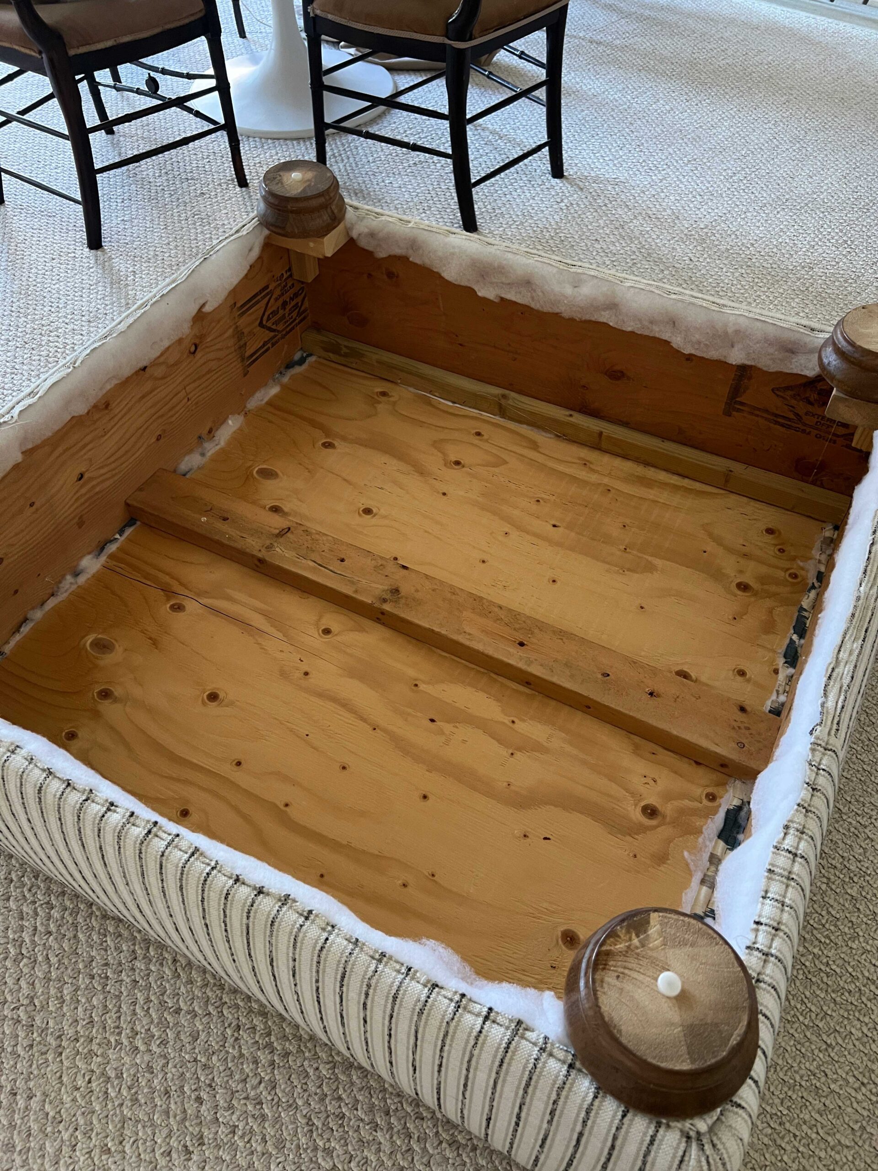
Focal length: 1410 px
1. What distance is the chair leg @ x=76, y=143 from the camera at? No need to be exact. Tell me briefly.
Around 2.4 m.
